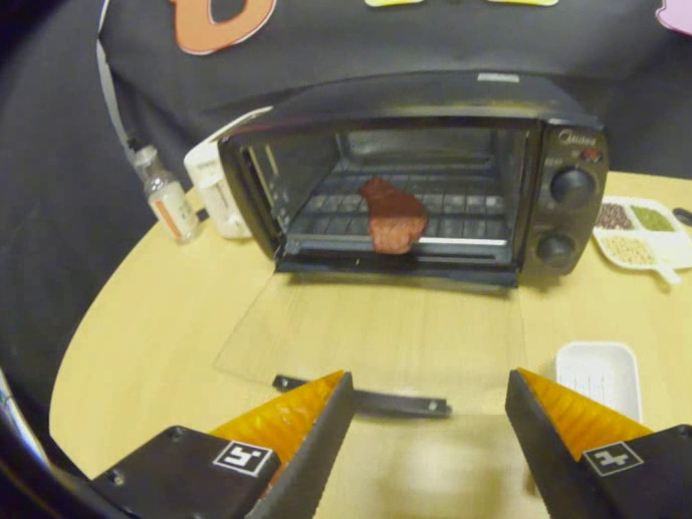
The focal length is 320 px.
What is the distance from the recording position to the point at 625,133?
0.420 meters

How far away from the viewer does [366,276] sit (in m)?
0.379

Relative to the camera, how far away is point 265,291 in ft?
1.294

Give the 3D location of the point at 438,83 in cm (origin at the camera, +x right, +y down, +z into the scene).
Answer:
(9.0, -22.9, 30.4)

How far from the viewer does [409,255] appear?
0.333m

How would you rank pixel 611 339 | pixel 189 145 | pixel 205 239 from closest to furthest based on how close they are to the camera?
pixel 611 339
pixel 205 239
pixel 189 145

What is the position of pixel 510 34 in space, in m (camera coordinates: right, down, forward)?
(0.252, -0.466, 0.380)

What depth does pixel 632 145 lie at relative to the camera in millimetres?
430

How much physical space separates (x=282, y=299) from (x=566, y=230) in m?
0.313

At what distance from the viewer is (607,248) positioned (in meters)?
0.288

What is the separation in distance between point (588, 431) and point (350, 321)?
268mm

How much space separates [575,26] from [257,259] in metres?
0.714

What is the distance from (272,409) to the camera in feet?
0.381

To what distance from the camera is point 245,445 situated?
0.082 meters

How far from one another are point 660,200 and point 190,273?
2.559 feet

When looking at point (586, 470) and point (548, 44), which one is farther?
point (548, 44)

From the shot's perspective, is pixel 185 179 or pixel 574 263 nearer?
pixel 574 263

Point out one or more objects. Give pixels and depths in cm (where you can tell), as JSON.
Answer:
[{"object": "food", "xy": [392, 214], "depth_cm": 33.2}, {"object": "wooden table", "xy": [165, 336]}, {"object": "small bottle", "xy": [168, 202], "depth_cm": 47.5}, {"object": "sectioned dish", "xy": [645, 232], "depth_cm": 28.3}, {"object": "glass door", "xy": [376, 336]}]
